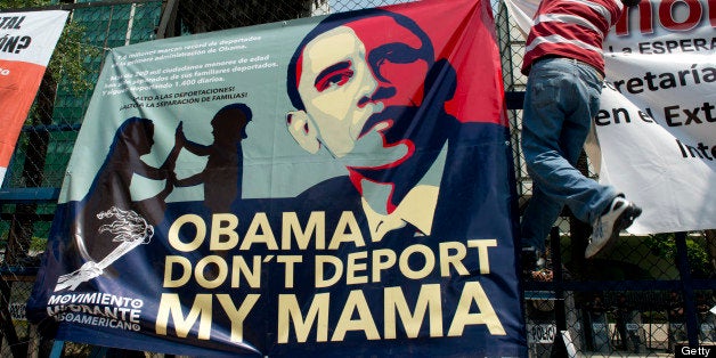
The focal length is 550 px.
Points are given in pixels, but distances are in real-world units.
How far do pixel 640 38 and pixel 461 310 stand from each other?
6.92ft

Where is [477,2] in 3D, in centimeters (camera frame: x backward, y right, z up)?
(-334, 73, 108)

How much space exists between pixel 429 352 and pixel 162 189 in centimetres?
184

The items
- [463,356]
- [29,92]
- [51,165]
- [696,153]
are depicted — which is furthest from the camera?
[51,165]

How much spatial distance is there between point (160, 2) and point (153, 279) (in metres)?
2.44

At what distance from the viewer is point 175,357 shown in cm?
379

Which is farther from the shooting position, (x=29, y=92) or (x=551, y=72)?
(x=29, y=92)

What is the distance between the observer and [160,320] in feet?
9.80

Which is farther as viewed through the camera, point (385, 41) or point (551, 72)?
point (385, 41)

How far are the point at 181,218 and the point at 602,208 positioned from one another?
7.41 ft

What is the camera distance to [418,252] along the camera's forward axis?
282 centimetres

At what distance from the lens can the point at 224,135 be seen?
3352mm

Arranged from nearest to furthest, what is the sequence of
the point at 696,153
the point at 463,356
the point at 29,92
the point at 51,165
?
the point at 463,356 < the point at 696,153 < the point at 29,92 < the point at 51,165

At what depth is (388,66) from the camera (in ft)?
10.7

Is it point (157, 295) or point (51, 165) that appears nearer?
point (157, 295)

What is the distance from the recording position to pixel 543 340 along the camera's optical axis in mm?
4531

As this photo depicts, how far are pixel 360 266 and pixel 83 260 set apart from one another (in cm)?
167

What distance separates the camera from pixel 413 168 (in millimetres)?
2977

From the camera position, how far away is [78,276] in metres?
3.19

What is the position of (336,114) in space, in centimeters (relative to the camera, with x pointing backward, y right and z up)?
(-323, -12, 38)

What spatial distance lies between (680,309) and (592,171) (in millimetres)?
2826

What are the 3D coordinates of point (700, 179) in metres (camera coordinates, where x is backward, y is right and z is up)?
(-3.03, 1.90, 0.00)

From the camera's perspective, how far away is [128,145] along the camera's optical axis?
137 inches
